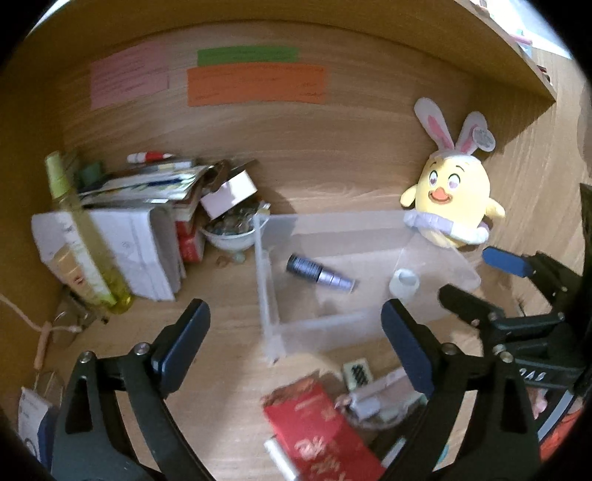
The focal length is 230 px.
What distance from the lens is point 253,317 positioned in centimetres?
25.5

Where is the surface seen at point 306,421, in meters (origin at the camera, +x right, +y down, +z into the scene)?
(0.009, 0.146, 0.139)

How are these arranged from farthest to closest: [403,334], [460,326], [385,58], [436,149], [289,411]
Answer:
[436,149] → [385,58] → [460,326] → [289,411] → [403,334]

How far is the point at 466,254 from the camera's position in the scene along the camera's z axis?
0.36 m

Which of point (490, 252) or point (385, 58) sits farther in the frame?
point (385, 58)

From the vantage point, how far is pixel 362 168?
0.39 metres

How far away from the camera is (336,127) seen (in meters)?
0.34

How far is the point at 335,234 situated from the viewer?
1.059ft

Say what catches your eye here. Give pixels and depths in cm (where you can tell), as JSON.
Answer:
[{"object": "small bowl", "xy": [231, 237], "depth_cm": 29.1}, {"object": "yellow-green bottle", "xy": [85, 237]}, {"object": "red packet", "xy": [315, 418], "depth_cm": 14.1}]

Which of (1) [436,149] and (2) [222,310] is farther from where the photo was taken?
(1) [436,149]

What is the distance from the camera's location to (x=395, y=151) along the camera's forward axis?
0.38 metres

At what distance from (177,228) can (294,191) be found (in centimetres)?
20.8

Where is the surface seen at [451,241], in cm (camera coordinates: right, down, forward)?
(26.5, 0.4, 32.0)

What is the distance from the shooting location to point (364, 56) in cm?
26.2

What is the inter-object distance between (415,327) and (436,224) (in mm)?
297

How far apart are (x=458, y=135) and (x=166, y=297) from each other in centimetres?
60.9

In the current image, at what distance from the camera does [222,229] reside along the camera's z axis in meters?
0.30

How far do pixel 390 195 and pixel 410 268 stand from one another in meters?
0.17
